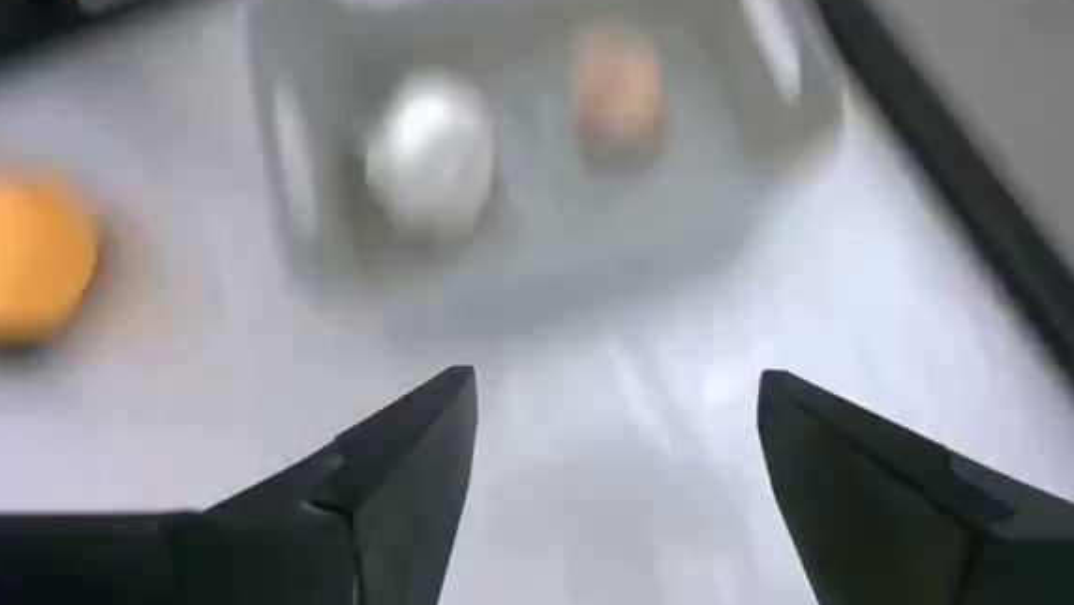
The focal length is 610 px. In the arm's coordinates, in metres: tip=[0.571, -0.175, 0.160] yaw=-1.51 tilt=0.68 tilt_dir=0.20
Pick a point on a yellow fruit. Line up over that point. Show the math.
Yellow fruit: at (27, 218)
Spot straight below the gripper: (630, 441)
Offset right in the picture ≈ -0.245 m
Offset up in the picture ≈ 0.086 m
Picture right, in the arm's axes = (cos(yaw), sin(yaw)) = (cos(-1.51), sin(-1.51)) = (0.061, -0.998)
Picture up, in the arm's axes = (-sin(yaw), cos(yaw)) = (0.998, 0.061)
Move = offset right × picture right + offset up × picture up = -0.245 × (0.061, -0.998) + 0.086 × (0.998, 0.061) = (0.071, 0.250) m
Target = tip + move = (0.571, -0.175) + (0.071, 0.250) = (0.642, 0.075) m
Length of the move = √(0.071² + 0.250²) = 0.260 m
Lined up before moving (within 0.02 m)? 0.260 ≥ 0.02, so no
